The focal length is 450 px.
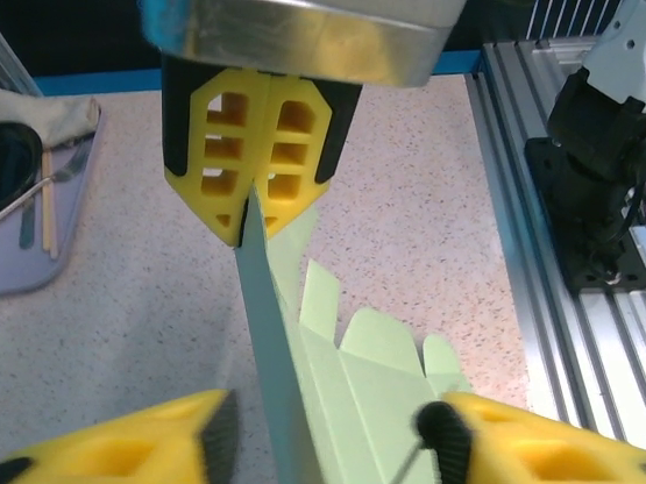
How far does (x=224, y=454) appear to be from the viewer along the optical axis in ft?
0.275

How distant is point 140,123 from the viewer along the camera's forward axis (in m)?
0.617

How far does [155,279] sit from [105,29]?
437 mm

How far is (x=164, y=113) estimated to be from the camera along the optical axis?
4.62 inches

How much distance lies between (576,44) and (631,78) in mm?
369

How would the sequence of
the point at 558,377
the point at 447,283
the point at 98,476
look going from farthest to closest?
the point at 447,283, the point at 558,377, the point at 98,476

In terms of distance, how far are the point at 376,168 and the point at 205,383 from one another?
29.3cm

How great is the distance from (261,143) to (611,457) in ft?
0.348

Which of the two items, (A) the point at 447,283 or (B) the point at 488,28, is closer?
(A) the point at 447,283

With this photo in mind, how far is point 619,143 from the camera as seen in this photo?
33.1 cm

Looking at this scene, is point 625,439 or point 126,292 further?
point 126,292

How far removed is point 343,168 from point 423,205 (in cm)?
10.4

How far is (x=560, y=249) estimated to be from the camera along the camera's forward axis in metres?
0.419

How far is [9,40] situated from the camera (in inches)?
27.22

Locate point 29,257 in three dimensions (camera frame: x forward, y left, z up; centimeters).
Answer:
(48.7, 31.5, -1.7)

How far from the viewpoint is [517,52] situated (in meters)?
0.626

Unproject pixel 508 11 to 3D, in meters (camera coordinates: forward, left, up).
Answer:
(0.607, -0.250, 0.312)

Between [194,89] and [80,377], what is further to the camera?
[80,377]

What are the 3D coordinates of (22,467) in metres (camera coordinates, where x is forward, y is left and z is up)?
(0.061, 0.041, -0.030)

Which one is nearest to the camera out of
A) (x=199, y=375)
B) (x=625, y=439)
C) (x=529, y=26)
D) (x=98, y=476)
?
(x=98, y=476)

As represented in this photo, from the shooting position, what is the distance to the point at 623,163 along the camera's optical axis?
34.3 centimetres

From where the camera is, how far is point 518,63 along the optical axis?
609 millimetres

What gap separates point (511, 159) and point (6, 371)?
0.556 metres
